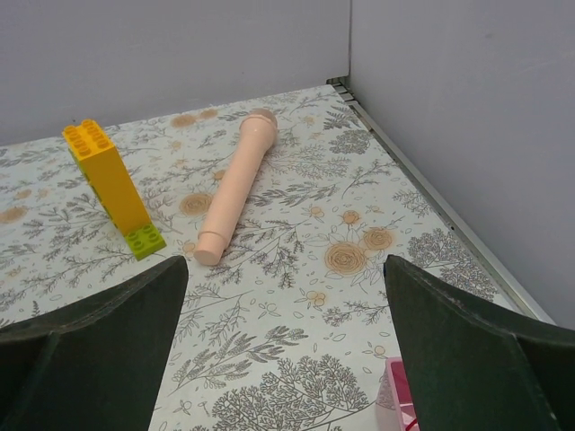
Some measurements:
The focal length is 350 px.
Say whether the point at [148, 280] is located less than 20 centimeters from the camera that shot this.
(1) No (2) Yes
(2) Yes
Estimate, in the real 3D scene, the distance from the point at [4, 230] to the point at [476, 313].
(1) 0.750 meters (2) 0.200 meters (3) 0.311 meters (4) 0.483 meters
(4) 0.483 meters
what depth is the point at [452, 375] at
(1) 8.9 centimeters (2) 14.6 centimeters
(1) 8.9 centimeters
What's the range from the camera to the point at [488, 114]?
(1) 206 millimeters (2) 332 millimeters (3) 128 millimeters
(2) 332 millimeters
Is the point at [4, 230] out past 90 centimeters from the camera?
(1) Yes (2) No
(2) No
